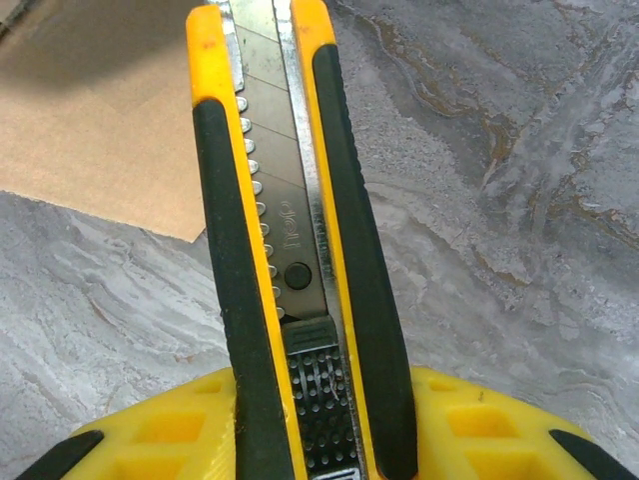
Could you estimate how far the blade at [262, 70] is from the camera, in centimetres? Return JSON.
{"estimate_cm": 7.7}
From the camera, how far is point [608, 260], in centimetres? Return JSON.
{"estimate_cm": 23.2}
What's the camera depth reading for the yellow-and-black utility knife at [291, 251], in centimetres? Return JSON.
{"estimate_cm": 8.0}
What depth does the camera see point [611, 396] at, in centimetres? Return JSON.
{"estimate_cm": 22.3}
distance point [302, 147] and the blade at [262, 70]
I need it in centimetres. Return JSON.
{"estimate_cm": 1.7}
how far away is point [411, 140] from the camera in this shot
I need it in centimetres. Return JSON.
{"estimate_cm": 24.7}
Distance of point [459, 135] from the lens, in centimetres? Return JSON.
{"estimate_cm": 24.6}
How far does the camera sit from point [302, 147], in centimetres? Return JSON.
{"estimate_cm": 7.9}
